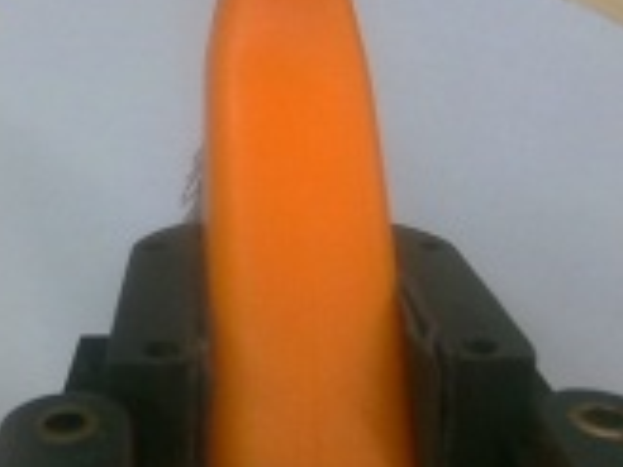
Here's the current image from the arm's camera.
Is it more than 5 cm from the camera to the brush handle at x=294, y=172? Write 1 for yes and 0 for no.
1

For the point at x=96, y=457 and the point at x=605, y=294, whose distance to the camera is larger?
point at x=605, y=294

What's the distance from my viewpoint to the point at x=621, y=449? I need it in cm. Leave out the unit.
6.9

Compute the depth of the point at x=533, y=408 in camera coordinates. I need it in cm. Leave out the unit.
7.6

